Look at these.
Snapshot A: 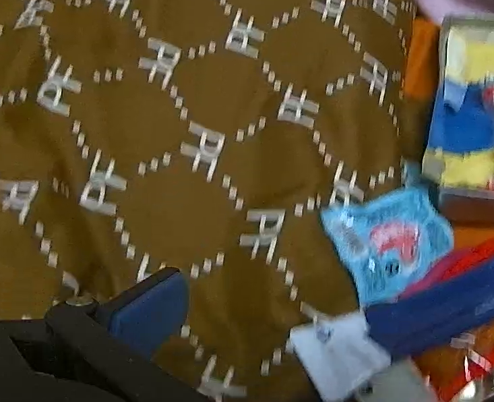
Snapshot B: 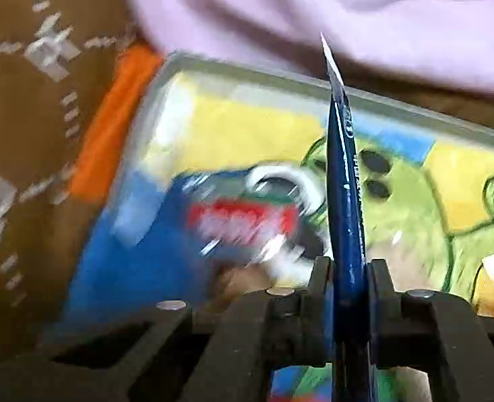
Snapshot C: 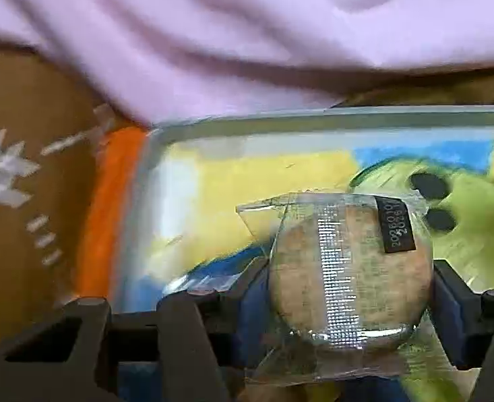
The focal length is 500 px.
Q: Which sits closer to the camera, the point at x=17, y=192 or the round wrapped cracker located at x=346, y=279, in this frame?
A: The round wrapped cracker located at x=346, y=279.
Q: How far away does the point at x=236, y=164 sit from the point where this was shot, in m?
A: 0.301 metres.
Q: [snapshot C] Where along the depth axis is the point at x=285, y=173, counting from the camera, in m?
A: 0.296 metres.
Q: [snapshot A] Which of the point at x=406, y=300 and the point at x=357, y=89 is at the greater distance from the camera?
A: The point at x=357, y=89.
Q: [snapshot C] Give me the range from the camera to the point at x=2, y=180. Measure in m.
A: 0.224 metres.
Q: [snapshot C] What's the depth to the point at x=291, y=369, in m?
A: 0.140 metres.
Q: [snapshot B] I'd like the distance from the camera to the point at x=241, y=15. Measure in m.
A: 0.360 metres.
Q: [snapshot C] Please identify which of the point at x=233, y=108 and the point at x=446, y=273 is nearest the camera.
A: The point at x=446, y=273.
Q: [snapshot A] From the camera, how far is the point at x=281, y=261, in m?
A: 0.286 metres.
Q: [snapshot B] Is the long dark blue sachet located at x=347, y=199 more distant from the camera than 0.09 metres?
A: Yes.
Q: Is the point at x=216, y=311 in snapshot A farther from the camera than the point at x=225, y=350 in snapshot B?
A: Yes.
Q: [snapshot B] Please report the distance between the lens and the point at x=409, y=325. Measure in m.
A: 0.103 metres.
